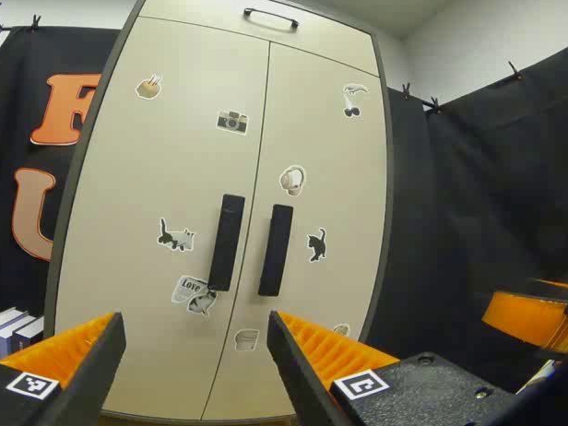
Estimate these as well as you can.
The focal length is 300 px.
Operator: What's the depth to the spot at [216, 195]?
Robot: About 411 millimetres
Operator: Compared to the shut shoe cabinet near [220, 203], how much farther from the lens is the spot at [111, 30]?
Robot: About 395 millimetres
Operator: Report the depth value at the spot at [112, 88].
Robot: About 352 millimetres
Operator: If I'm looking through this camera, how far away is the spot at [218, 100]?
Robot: About 422 millimetres
